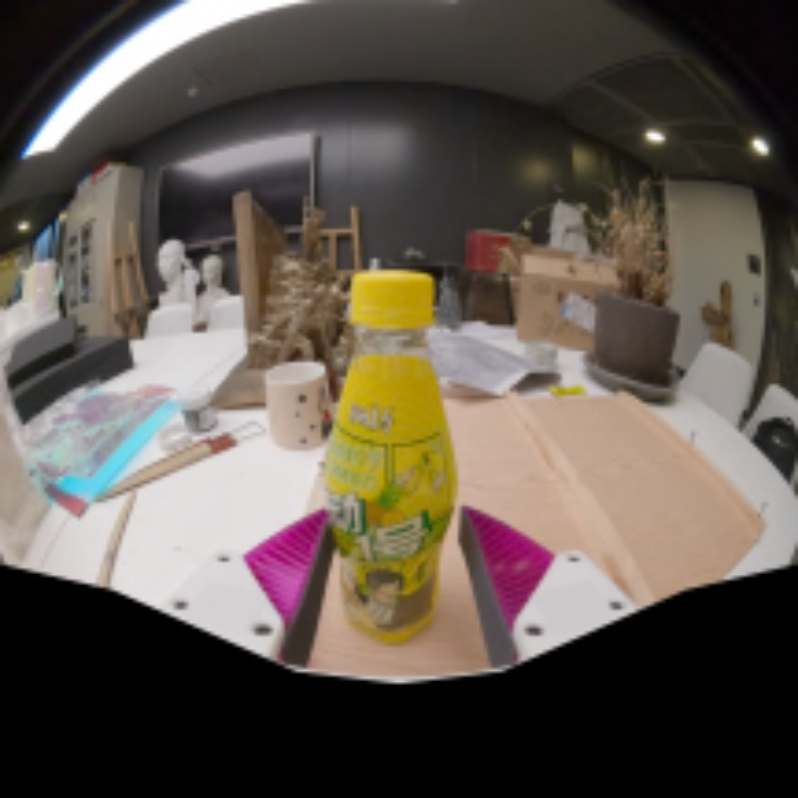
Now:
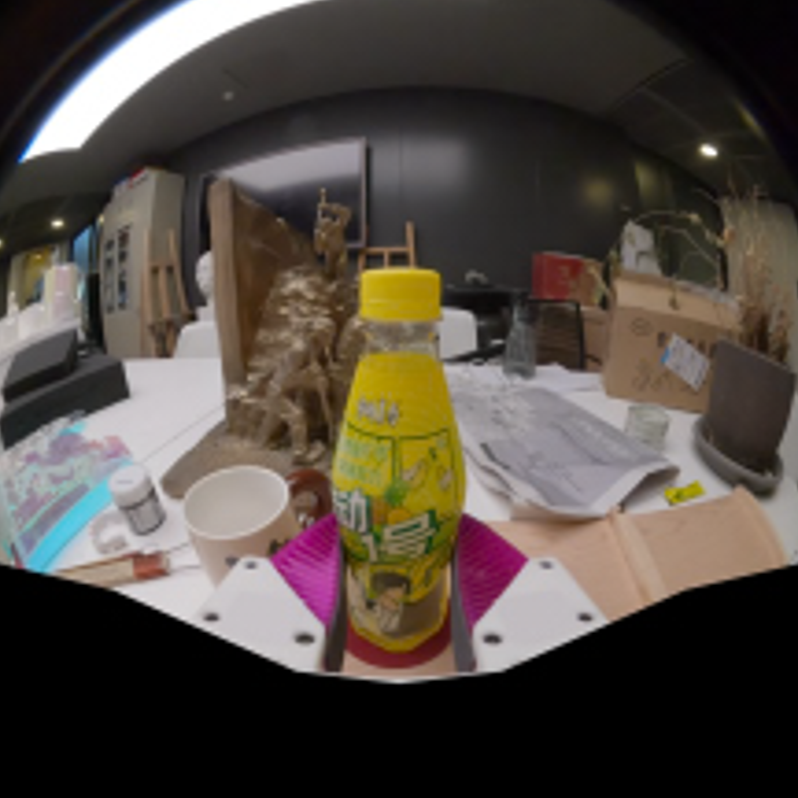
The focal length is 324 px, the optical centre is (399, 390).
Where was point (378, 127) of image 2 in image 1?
[327, 118]
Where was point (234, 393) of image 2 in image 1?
[254, 339]
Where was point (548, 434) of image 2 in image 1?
[466, 359]
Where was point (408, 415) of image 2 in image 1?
moved
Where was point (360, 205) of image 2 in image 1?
[309, 190]
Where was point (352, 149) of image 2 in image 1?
[303, 139]
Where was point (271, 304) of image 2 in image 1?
[274, 279]
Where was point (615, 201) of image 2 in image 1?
[550, 181]
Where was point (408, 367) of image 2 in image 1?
moved
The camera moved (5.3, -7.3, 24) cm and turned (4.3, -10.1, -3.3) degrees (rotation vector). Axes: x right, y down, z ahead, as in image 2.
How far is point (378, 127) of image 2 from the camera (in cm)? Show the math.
Same point in image 1: (327, 118)
Lens distortion: too large to triangulate
Depth by eye: about 187.7 cm
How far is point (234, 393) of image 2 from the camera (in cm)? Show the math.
Same point in image 1: (254, 339)
Lens distortion: too large to triangulate
Depth by eye: about 40.0 cm
